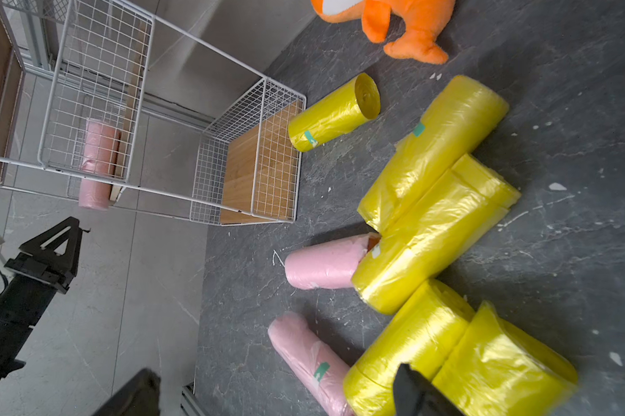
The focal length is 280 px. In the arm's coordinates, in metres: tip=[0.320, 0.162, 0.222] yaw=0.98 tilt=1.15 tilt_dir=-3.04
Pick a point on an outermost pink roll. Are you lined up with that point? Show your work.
Outermost pink roll: at (318, 368)
Where the gripper would land if it went straight down: (488, 353)
Error right in the image ≈ -0.174 m
Error up in the image ≈ -0.030 m
Image right, in the arm's axes = (cos(yaw), sin(yaw)) = (cos(0.98), sin(0.98)) = (0.557, 0.830)
Image up, in the arm's axes = (-sin(yaw), cos(yaw)) = (-0.830, 0.557)
Move = error right · image right + error up · image up = -0.174 · (0.557, 0.830) + (-0.030) · (-0.830, 0.557) = (-0.072, -0.161) m
Target = tip + move = (0.320, 0.162) + (-0.072, -0.161) = (0.248, 0.001) m
Distance to move = √((-0.072)² + (-0.161)²) = 0.176 m
Lined up (within 0.02 m)? 0.176 ≥ 0.02, so no
